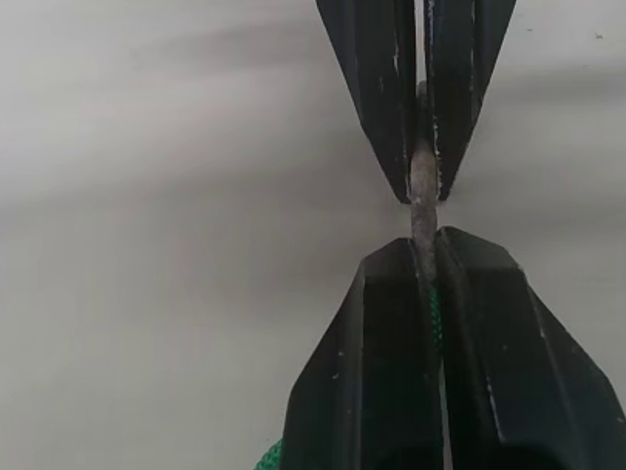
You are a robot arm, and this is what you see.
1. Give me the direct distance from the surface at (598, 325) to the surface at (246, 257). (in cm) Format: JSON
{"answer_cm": 6.4}
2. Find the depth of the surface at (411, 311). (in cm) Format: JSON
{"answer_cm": 7.3}
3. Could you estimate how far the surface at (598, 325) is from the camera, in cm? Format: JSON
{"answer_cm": 9.6}
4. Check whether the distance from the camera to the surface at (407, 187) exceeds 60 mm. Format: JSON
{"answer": true}
